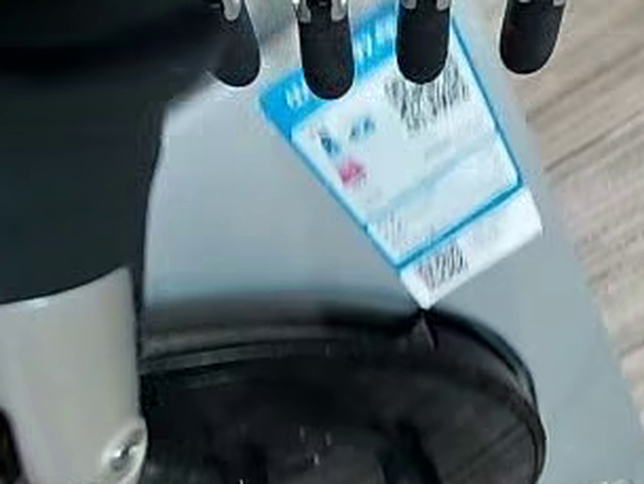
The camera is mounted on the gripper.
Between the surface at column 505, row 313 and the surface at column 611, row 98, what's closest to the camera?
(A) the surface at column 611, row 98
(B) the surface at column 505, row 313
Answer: (B) the surface at column 505, row 313
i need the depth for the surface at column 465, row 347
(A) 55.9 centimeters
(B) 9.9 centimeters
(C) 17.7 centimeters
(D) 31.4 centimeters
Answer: (D) 31.4 centimeters
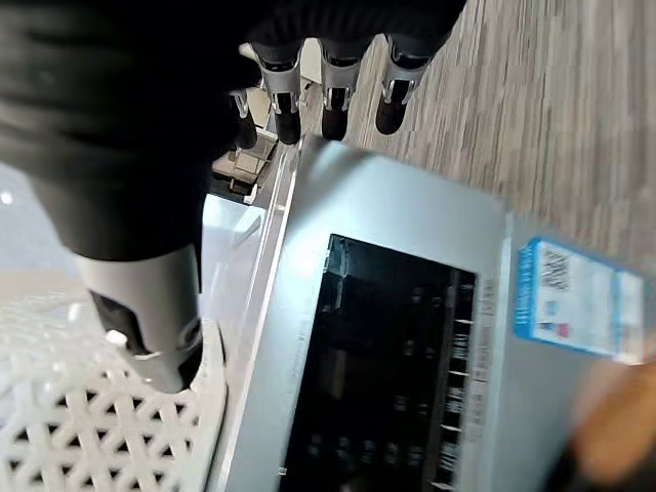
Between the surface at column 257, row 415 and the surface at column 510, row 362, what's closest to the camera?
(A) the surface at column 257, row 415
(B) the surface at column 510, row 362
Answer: (A) the surface at column 257, row 415
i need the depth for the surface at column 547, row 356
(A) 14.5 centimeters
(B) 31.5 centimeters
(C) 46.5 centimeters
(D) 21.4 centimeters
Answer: (D) 21.4 centimeters
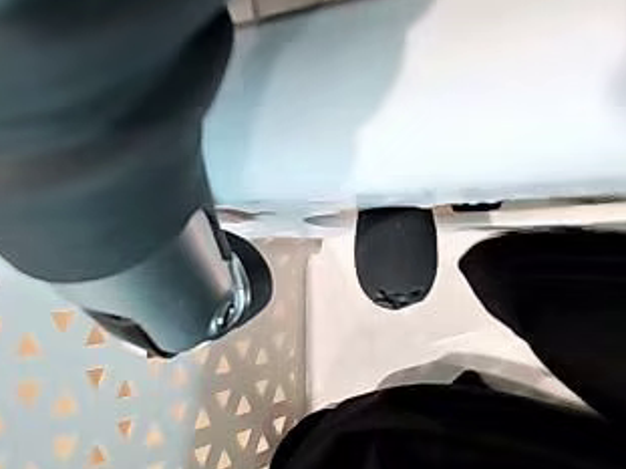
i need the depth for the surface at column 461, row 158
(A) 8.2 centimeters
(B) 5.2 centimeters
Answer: (A) 8.2 centimeters
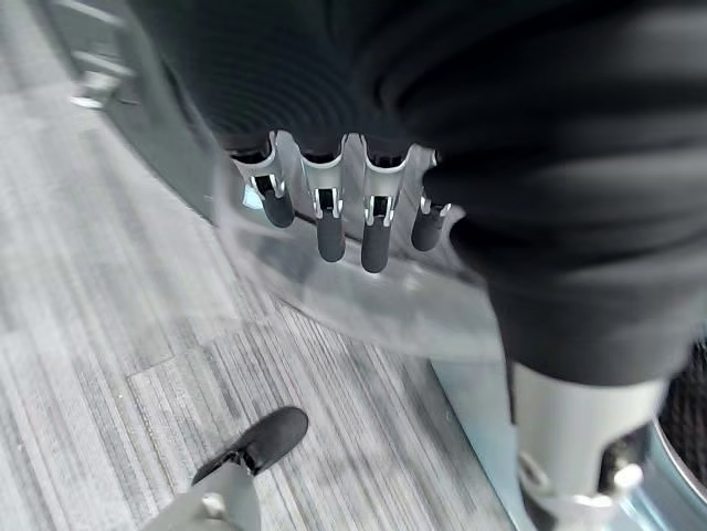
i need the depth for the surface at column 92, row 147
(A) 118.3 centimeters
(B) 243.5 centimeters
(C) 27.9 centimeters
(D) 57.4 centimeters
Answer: (D) 57.4 centimeters
